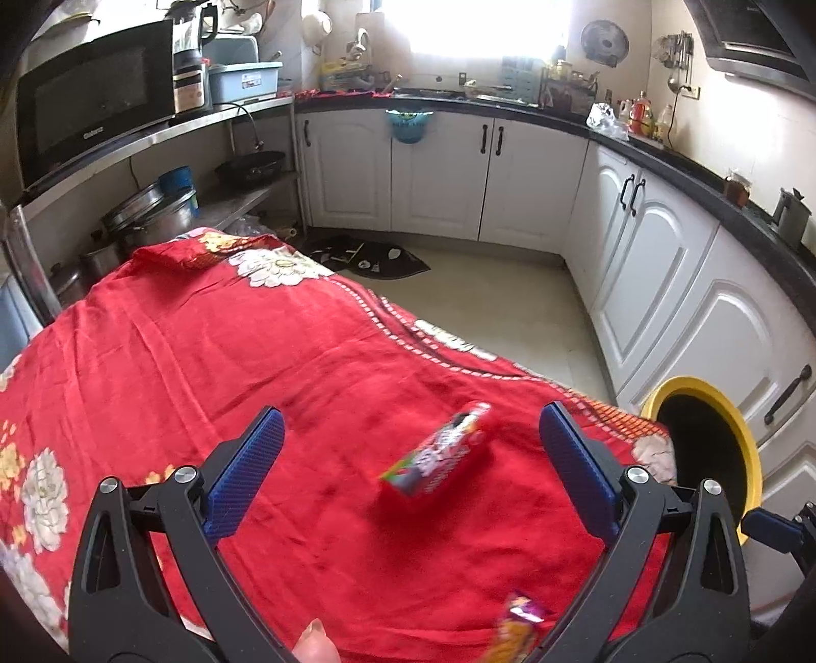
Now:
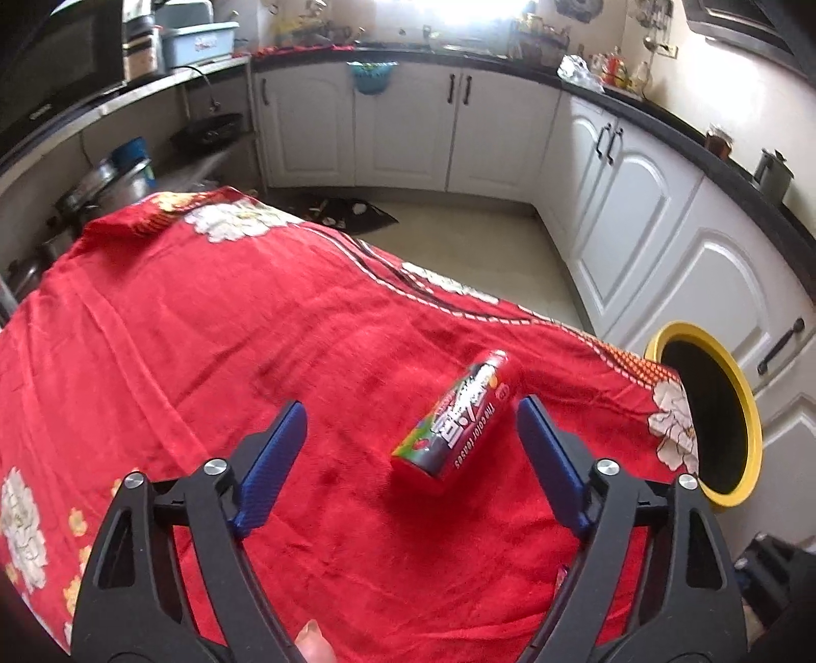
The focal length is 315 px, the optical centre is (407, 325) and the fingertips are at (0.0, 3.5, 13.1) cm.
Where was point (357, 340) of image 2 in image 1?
[367, 385]
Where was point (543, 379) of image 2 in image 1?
[522, 429]
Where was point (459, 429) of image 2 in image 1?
[435, 463]
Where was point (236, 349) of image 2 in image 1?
[267, 382]
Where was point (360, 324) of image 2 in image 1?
[371, 372]
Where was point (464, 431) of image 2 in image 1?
[439, 465]
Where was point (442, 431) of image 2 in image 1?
[420, 463]
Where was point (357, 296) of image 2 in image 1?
[371, 348]
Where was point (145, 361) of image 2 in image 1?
[187, 381]
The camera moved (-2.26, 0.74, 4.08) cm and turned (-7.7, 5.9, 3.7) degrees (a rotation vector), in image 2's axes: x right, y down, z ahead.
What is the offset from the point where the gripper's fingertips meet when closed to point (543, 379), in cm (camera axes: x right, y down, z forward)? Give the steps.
Match in image 1: (522, 429)
Lens distortion: small
With the camera's turn undone = (522, 429) rotated by (7.7, -5.9, -3.7) degrees = (488, 375)
Parallax in x = 488 - 543 = -55 px
Pixels from centre = 488 - 407 = 81 px
Depth = (focal length * move right - pixels from centre * move ahead) / parallax = (315 * (-2.26) - 81 * 4.08) / (-55) = (-711.9 - 330.48) / (-55) = -1042.38 / (-55) = 19.0 cm
Right of the camera ≈ 8.8 cm
Down from the camera ≈ 3.5 cm
Offset = (right, down, depth) - fingertips = (8.8, 3.5, 19.0) - (0.0, 3.5, 13.1) = (8.8, 0.0, 5.9) cm
Between the fingers? no
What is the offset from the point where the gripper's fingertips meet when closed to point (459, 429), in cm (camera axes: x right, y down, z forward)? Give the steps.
Match in image 1: (435, 463)
Lens distortion: small
With the camera's turn undone = (435, 463) rotated by (7.7, -5.9, -3.7) degrees = (409, 414)
Parallax in x = 409 - 459 = -50 px
Pixels from centre = 409 - 407 = 2 px
Depth = (focal length * move right - pixels from centre * move ahead) / parallax = (315 * (-2.26) - 2 * 4.08) / (-50) = (-711.9 - 8.16) / (-50) = -720.06 / (-50) = 14.4 cm
Right of the camera ≈ 2.5 cm
Down from the camera ≈ 5.0 cm
Offset = (right, down, depth) - fingertips = (2.5, 5.0, 14.4) - (0.0, 3.5, 13.1) = (2.5, 1.5, 1.3) cm
Between the fingers? no
